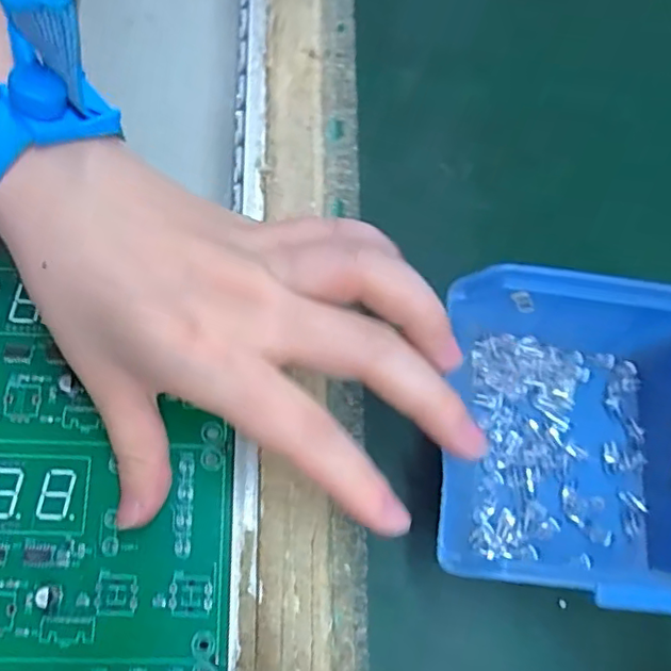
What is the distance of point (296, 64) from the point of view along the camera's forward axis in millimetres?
297

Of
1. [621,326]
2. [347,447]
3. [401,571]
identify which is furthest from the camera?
[621,326]

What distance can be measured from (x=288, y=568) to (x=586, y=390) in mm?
135

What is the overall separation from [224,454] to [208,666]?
7.6cm

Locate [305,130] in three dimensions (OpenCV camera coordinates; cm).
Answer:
(-1.5, -8.6, 28.4)

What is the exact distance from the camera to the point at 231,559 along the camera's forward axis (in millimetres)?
214

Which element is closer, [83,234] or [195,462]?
[83,234]

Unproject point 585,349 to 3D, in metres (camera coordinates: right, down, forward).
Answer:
(0.097, 0.008, 0.260)

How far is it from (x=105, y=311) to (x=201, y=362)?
0.035 m

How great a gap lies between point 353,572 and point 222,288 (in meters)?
0.108

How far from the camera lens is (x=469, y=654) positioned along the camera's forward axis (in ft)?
0.691

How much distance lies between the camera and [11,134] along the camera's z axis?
189mm

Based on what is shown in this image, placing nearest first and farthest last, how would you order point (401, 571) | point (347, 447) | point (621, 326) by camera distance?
point (347, 447)
point (401, 571)
point (621, 326)

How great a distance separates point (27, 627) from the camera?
0.196 metres

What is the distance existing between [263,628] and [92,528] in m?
0.072

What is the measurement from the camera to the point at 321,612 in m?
0.206

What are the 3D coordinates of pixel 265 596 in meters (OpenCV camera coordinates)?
(-0.025, 0.092, 0.206)

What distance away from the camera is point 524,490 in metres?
0.235

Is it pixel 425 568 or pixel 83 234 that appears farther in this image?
pixel 425 568

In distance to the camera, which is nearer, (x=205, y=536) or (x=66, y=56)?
(x=66, y=56)

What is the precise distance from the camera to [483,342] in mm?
250

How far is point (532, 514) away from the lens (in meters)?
0.231

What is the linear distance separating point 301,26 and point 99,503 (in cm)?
23.0
